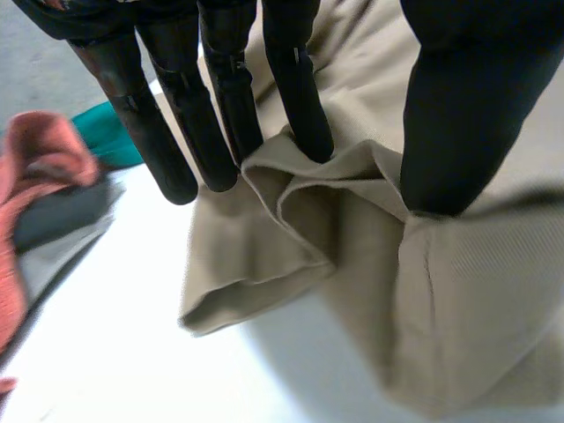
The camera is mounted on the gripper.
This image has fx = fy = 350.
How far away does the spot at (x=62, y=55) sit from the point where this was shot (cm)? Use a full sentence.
The estimated depth of the spot at (x=62, y=55) from the camera is 59.5 centimetres.
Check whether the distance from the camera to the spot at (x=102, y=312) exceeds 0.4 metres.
no
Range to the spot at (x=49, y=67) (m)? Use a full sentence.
In this image, the depth of the spot at (x=49, y=67) is roughly 0.590 metres.
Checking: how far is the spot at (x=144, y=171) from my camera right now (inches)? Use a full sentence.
The distance between the lens and the spot at (x=144, y=171) is 13.5 inches.
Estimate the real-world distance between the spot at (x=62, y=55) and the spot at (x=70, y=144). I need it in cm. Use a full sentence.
In the real scene, the spot at (x=62, y=55) and the spot at (x=70, y=144) are separated by 37.5 centimetres, point to point.
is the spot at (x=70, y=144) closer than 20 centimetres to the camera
no
